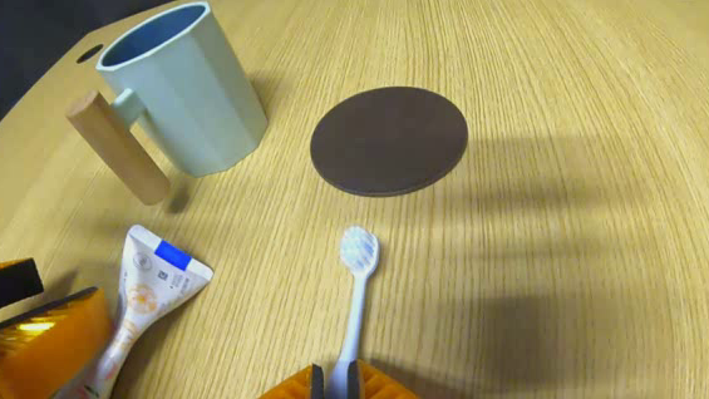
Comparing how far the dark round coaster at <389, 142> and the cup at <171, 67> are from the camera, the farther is the dark round coaster.
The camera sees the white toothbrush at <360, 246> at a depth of 16.7 centimeters.
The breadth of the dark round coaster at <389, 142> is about 8.3 centimeters.
